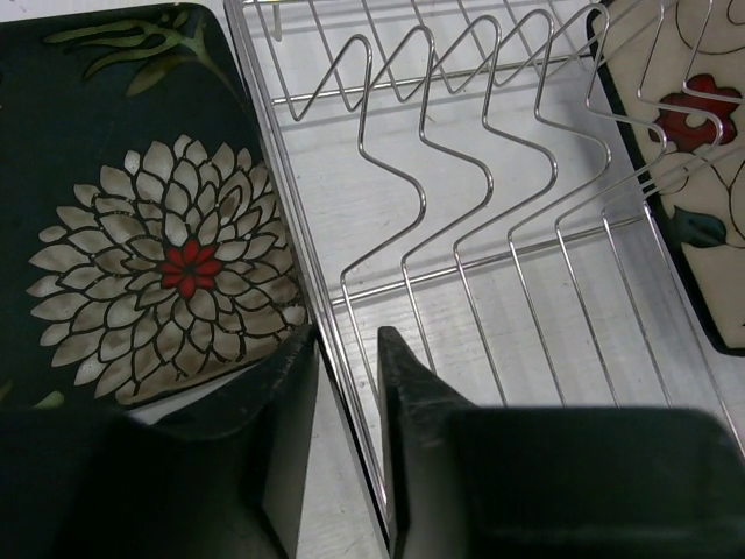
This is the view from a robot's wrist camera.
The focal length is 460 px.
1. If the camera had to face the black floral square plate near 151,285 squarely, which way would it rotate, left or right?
Left.
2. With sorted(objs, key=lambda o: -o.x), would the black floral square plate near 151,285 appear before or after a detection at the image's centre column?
After.
